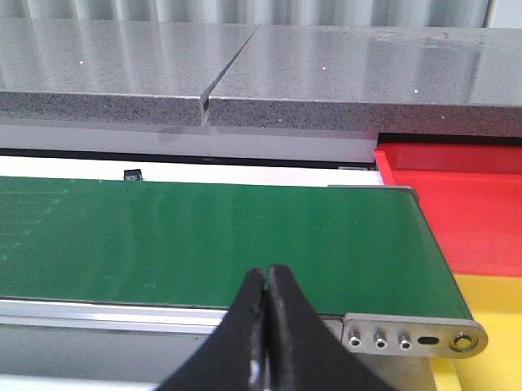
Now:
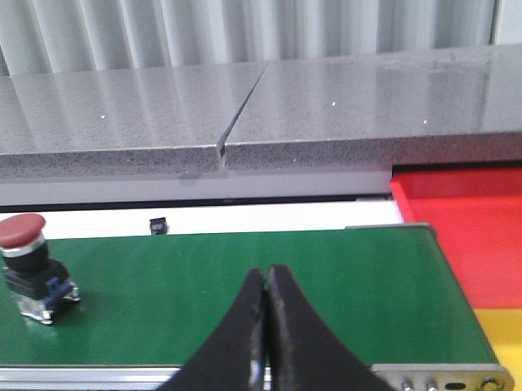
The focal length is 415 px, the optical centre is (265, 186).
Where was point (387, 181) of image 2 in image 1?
[371, 150]
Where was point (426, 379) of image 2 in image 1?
[399, 331]
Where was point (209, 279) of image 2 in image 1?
[182, 225]
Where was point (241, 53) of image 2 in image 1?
[232, 15]
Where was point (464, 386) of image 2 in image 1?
[437, 340]
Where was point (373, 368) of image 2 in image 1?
[347, 318]
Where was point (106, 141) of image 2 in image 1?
[82, 85]
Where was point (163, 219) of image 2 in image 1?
[138, 170]
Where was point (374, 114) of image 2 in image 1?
[364, 81]
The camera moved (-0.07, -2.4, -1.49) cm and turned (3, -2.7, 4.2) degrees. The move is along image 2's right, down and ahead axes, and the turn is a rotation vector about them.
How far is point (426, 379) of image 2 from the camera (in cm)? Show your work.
In image 1: (399, 331)
Lens distortion: small
Without the rotation = (399, 331) rotated by (-3, 2.7, -4.2) degrees = (435, 347)
Disparity in y = 347 - 379 = -32 px
Pixels from centre = 347 - 186 = 161 px
Depth = (focal length * move down - pixels from centre * move ahead) / disparity = (415 * (-2.4) - 161 * (-1.49)) / (-32) = (-996 - (-239.89)) / (-32) = -756.11 / (-32) = 23.6 cm
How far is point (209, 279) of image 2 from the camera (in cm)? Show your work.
In image 1: (182, 225)
Lens distortion: small
Without the rotation = (182, 225) rotated by (-3, 2.7, -4.2) degrees = (206, 252)
Disparity in y = 252 - 279 = -27 px
Pixels from centre = 252 - 186 = 66 px
Depth = (focal length * move down - pixels from centre * move ahead) / disparity = (415 * (-2.4) - 66 * (-1.49)) / (-27) = (-996 - (-98.34)) / (-27) = -897.66 / (-27) = 33.2 cm
